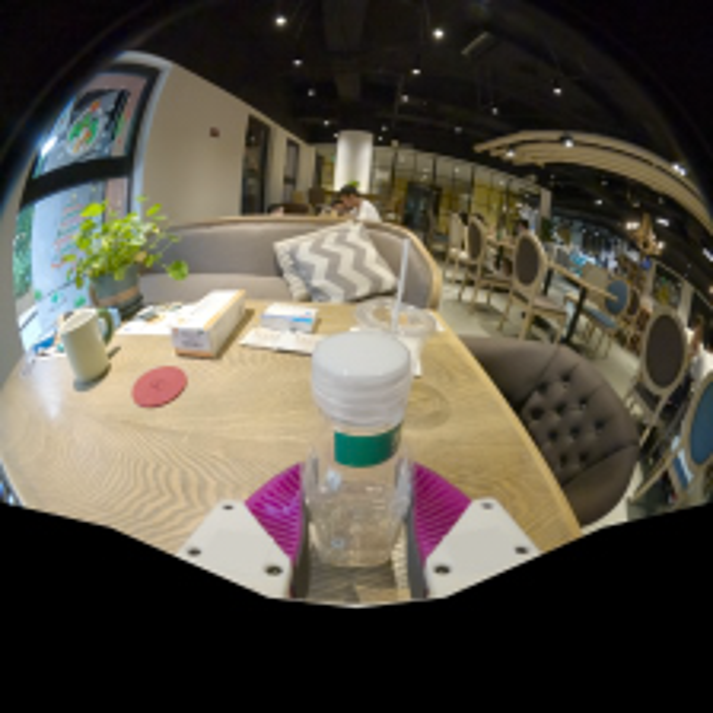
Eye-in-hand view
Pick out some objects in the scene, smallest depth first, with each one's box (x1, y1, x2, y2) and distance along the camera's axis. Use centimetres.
1. clear plastic cup: [356, 296, 436, 372]; 27.9 cm
2. red round coaster: [134, 366, 188, 407]; 29.7 cm
3. white tissue box: [172, 290, 245, 356]; 35.2 cm
4. white tissue box: [261, 302, 318, 334]; 46.7 cm
5. grey zigzag pillow: [290, 223, 398, 302]; 116.2 cm
6. grey sofa: [140, 216, 442, 309]; 136.4 cm
7. round back chair: [512, 232, 547, 299]; 183.5 cm
8. round back chair: [465, 220, 487, 264]; 246.6 cm
9. round back chair: [449, 213, 465, 251]; 340.6 cm

